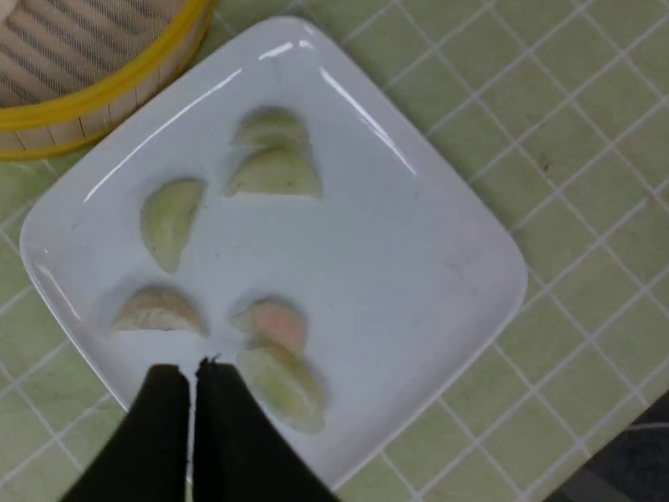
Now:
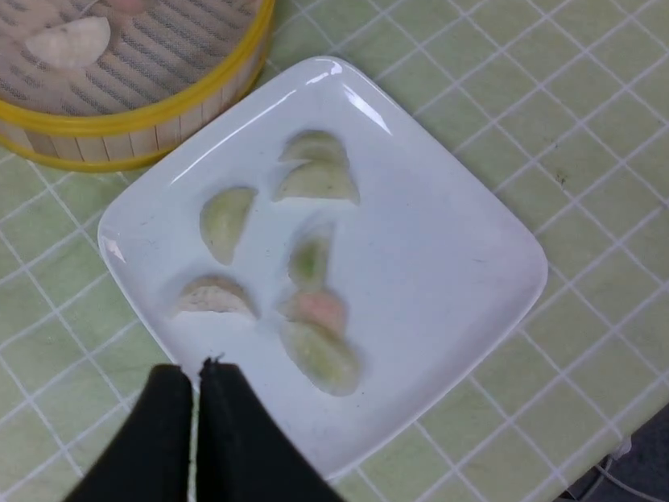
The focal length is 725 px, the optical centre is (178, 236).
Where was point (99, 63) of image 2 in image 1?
[7, 24]
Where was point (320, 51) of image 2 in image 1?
[279, 4]
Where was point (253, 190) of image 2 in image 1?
[202, 183]
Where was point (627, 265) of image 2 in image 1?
[608, 264]
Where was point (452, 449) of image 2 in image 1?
[415, 476]
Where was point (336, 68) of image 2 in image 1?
[298, 38]
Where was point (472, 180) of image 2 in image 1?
[450, 173]
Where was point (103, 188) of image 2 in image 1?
[25, 179]
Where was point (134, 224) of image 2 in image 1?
[63, 228]
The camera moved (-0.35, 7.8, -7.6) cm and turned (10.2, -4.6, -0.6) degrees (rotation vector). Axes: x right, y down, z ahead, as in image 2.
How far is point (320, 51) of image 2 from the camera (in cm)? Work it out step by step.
In image 1: (279, 4)
Lens distortion: small
Without the rotation = (279, 4) rotated by (-10.2, 4.6, 0.6) degrees = (336, 139)
Parallax in y = 139 − 51 = 88 px
Pixels from centre = 139 − 236 = -97 px
Depth = (focal length × move down − pixels from centre × move ahead) / parallax = (725 × 7.8 − (-97) × (-7.6)) / 88 = (5655 − 737.2) / 88 = 4917.8 / 88 = 55.9 cm
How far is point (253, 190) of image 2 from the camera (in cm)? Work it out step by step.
In image 1: (202, 183)
Lens distortion: small
Without the rotation = (202, 183) rotated by (-10.2, 4.6, 0.6) degrees = (261, 313)
Parallax in y = 313 − 190 = 123 px
Pixels from centre = 313 − 236 = 77 px
Depth = (focal length × move down − pixels from centre × move ahead) / parallax = (725 × 7.8 − 77 × (-7.6)) / 123 = (5655 − (-585.2)) / 123 = 6240.2 / 123 = 50.7 cm
